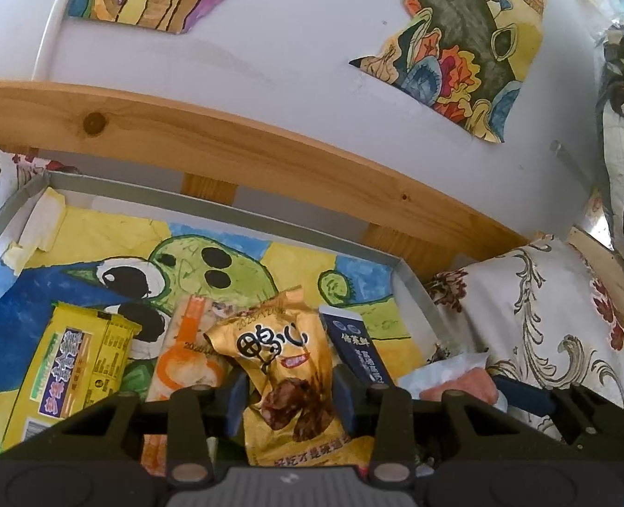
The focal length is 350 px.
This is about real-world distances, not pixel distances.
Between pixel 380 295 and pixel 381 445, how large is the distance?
271 mm

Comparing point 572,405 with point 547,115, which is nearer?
point 572,405

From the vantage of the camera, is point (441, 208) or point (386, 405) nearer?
point (386, 405)

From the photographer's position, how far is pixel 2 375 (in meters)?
0.112

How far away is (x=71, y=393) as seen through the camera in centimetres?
12.4

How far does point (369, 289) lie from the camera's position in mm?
331

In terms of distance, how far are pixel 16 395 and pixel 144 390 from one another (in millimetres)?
72

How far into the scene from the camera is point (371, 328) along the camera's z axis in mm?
291

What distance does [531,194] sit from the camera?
472 millimetres

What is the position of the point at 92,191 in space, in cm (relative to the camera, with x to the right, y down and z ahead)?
(-17.4, -5.5, 23.3)

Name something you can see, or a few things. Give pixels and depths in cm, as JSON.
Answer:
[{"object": "grey tray", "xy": [213, 208], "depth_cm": 27.7}, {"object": "gold snack packet", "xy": [289, 375], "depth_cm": 14.1}, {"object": "orange packet", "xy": [186, 361], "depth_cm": 14.9}, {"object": "yellow packet", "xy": [70, 366], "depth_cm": 13.3}]

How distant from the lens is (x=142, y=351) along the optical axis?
17.6 cm

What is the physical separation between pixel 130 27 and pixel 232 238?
23.1 cm

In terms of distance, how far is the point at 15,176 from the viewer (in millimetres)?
174

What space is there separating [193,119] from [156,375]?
0.193m

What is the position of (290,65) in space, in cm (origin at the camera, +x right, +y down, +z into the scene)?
(-1.8, -18.7, 30.4)

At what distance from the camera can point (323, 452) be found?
136 mm

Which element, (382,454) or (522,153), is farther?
(522,153)
